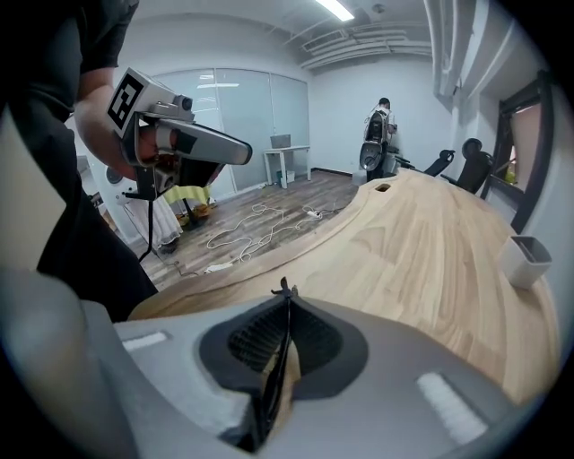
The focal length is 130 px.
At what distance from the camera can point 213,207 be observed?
2.200 metres

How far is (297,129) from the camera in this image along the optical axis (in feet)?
9.611

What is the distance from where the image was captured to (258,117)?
7.309 feet

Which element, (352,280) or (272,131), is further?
(272,131)

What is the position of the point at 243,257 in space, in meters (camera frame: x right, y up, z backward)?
(-0.418, -0.270, -1.220)

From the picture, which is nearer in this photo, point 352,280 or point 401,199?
point 352,280

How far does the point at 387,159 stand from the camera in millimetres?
1909

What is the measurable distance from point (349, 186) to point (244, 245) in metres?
2.499

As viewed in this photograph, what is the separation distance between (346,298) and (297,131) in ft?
12.430

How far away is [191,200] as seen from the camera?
5.959ft

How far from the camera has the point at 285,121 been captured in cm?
263.4

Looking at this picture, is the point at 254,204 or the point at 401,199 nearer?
the point at 401,199

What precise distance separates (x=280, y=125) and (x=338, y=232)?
3.339 meters

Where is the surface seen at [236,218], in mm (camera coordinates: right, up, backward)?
(-732, 152, -1840)

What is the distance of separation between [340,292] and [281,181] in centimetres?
283.0

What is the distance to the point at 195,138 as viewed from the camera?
0.335 feet

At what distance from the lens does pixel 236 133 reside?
211.6 cm
